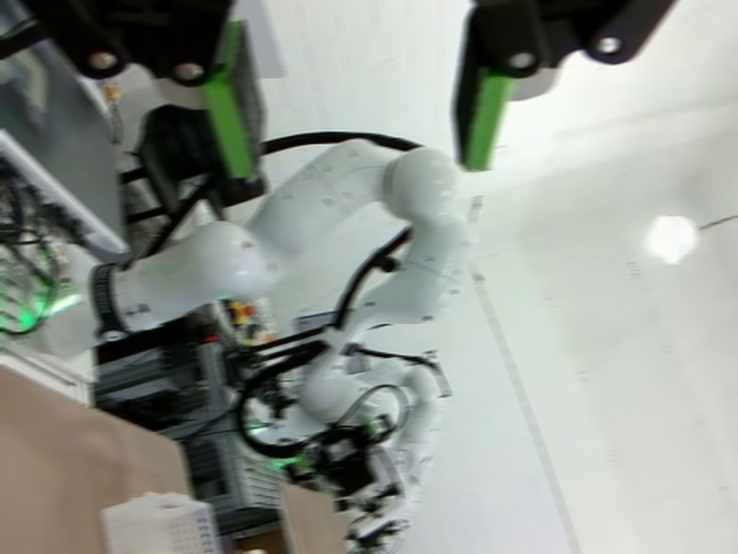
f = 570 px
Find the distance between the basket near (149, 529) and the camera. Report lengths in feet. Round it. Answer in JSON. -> {"value_ft": 2}
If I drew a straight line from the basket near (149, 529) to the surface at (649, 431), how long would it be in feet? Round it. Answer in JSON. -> {"value_ft": 16}
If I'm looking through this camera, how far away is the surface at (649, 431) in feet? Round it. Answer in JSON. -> {"value_ft": 14}
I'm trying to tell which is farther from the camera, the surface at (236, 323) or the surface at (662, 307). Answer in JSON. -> {"value": "surface at (662, 307)"}
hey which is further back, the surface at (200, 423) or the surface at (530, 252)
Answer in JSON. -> {"value": "surface at (530, 252)"}
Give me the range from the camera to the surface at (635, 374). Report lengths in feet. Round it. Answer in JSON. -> {"value_ft": 15}
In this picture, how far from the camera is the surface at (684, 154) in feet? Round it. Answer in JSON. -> {"value_ft": 15}
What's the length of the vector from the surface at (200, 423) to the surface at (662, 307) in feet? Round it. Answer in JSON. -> {"value_ft": 14}
